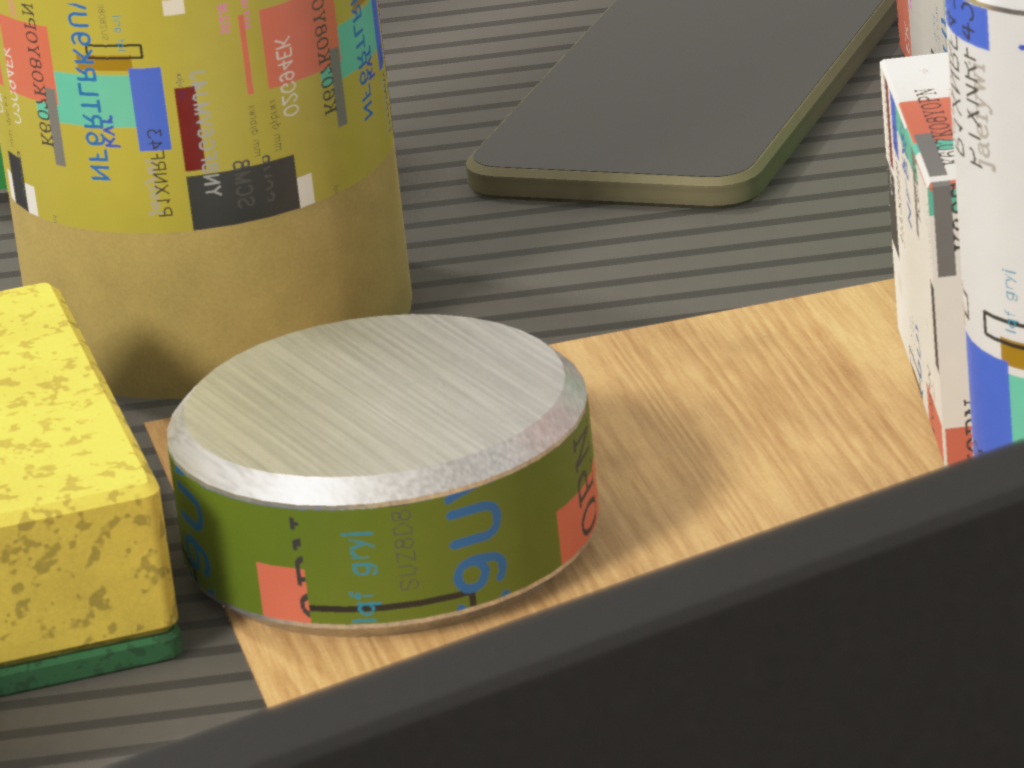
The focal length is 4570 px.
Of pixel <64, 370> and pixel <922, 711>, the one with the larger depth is pixel <64, 370>.
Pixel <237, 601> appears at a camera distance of 90 cm.
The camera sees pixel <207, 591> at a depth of 91 cm.
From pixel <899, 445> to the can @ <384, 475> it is 13 cm.
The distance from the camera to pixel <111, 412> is 91 cm.
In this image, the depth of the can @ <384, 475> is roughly 88 cm.
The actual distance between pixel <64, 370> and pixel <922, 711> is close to 47 cm.
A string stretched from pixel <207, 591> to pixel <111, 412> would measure 4 cm.
